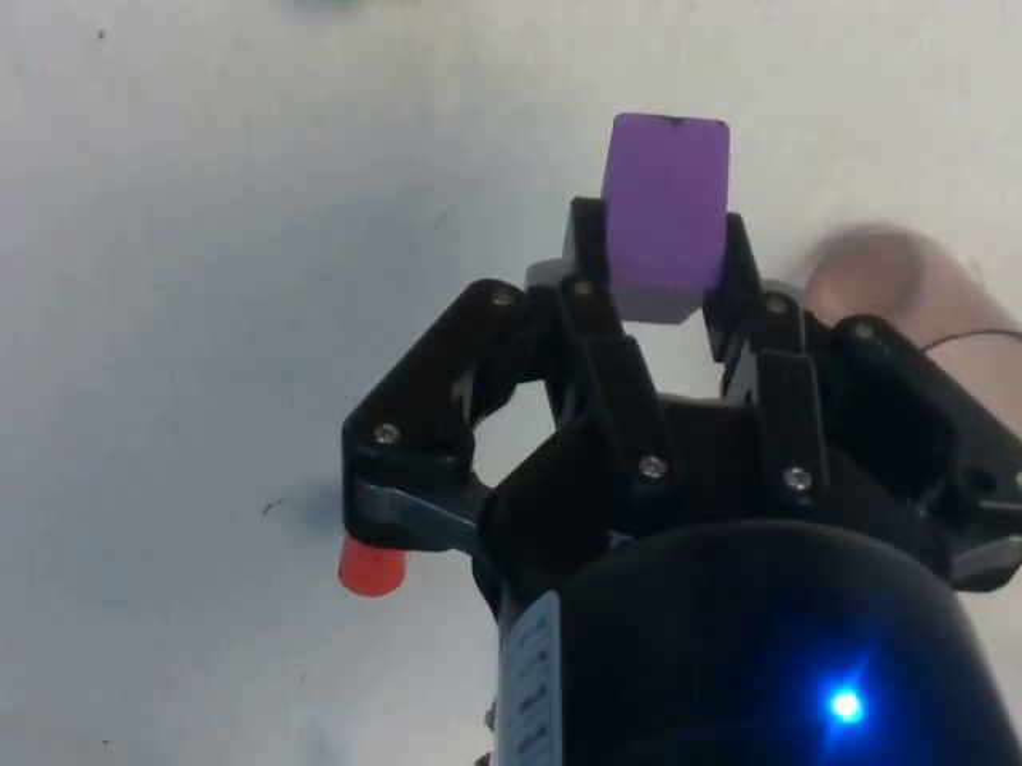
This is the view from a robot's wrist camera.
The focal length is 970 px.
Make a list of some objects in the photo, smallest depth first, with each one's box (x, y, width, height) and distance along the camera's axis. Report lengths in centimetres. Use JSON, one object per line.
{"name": "pink cylinder", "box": [805, 227, 217, 209], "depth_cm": 37.0}
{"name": "red cylinder", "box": [339, 536, 68, 61], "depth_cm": 41.6}

